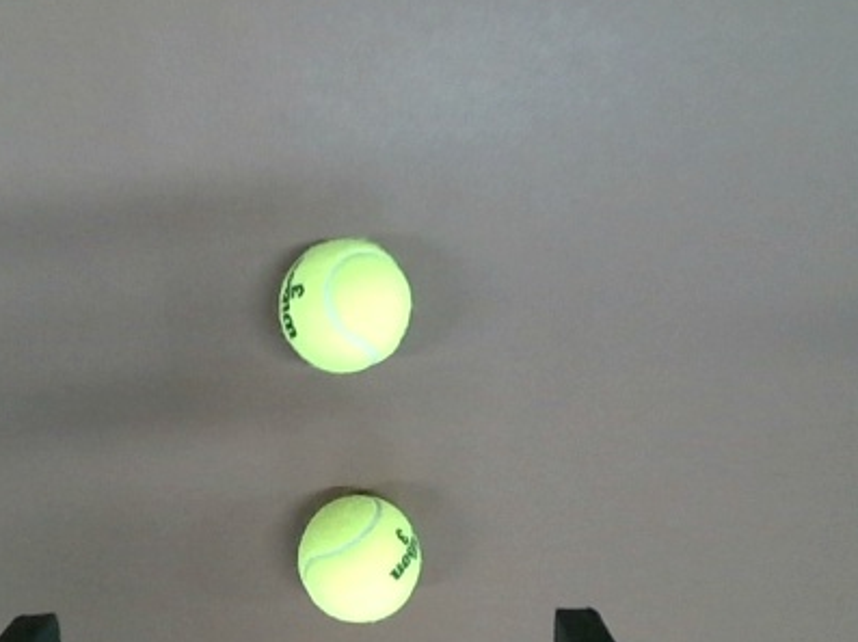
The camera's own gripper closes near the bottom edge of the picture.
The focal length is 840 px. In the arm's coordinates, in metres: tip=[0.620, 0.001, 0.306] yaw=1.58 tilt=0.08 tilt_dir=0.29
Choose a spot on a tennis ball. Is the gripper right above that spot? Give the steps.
Tennis ball: pixel (362, 550)
Spot straight below the gripper: (325, 342)
Gap right in the image ≈ 0.017 m
Gap up in the image ≈ -0.114 m
Image right, in the arm's axes = (cos(yaw), sin(yaw)) = (cos(1.58), sin(1.58)) = (-0.009, 1.000)
Image up, in the arm's axes = (-sin(yaw), cos(yaw)) = (-1.000, -0.009)
Move = gap right × image right + gap up × image up = 0.017 × (-0.009, 1.000) + (-0.114) × (-1.000, -0.009) = (0.114, 0.018) m
Target = tip + move = (0.620, 0.001) + (0.114, 0.018) = (0.734, 0.019) m
Length of the move = √(0.114² + 0.018²) = 0.115 m
Lined up (within 0.02 m)? 0.115 ≥ 0.02, so no
